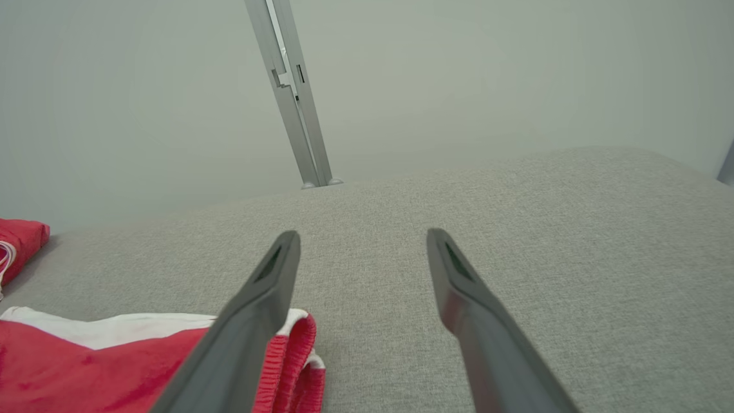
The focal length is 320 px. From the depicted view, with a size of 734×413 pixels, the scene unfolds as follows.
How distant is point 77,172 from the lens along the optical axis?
75.6cm

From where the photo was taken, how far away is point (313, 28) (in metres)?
0.608

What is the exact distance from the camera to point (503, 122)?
0.704 m

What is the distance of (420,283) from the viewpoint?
26.1 centimetres

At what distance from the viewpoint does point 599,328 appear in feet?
0.688

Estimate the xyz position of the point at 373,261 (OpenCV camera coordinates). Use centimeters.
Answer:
(0.6, 5.1, 29.1)

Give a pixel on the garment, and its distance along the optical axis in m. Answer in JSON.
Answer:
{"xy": [69, 370], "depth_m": 0.208}

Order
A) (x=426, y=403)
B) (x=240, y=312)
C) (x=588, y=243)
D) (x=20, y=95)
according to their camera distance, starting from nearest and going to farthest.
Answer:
1. (x=240, y=312)
2. (x=426, y=403)
3. (x=588, y=243)
4. (x=20, y=95)

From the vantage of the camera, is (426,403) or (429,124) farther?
(429,124)

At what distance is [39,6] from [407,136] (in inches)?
31.24

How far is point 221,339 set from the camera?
0.066m

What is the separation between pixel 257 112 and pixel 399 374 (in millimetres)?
633

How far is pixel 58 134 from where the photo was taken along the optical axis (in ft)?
2.314

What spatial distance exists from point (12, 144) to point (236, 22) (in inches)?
26.41

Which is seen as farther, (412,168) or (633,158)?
(412,168)

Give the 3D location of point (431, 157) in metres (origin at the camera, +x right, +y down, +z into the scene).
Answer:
(0.149, -0.112, 0.744)

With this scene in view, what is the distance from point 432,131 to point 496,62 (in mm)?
176

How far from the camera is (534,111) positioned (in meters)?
0.691
